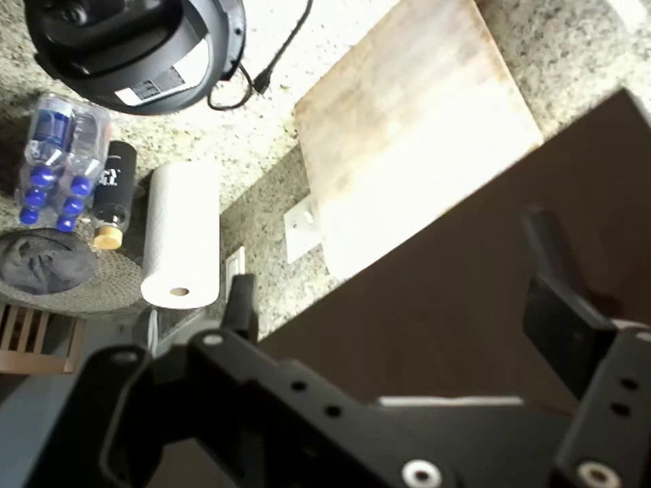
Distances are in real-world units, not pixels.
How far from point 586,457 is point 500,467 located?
14 millimetres

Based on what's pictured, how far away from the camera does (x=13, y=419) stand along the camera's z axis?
248.3 cm

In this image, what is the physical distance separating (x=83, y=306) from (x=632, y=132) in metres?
1.386

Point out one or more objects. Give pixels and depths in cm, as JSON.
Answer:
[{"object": "desk", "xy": [262, 33], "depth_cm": 84.2}]

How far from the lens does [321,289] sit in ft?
2.891

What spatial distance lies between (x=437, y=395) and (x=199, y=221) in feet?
2.697

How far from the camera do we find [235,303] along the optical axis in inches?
5.25

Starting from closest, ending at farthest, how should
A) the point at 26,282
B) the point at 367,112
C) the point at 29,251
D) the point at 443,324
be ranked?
the point at 443,324, the point at 367,112, the point at 29,251, the point at 26,282

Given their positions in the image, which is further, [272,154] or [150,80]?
[272,154]

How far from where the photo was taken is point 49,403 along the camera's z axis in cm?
208.0

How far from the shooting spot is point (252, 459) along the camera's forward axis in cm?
9.8

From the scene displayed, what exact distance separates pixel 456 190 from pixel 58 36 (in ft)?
1.687

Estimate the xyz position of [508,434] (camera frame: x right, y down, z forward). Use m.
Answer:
(0.032, 0.034, 0.090)

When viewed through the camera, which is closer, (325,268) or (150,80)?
(150,80)

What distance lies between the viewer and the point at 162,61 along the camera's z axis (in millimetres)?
547

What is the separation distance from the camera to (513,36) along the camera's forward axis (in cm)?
72.5

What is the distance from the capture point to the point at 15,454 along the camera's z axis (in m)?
2.290

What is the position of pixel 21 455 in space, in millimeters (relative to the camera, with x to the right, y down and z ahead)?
(-1388, 968, 2204)
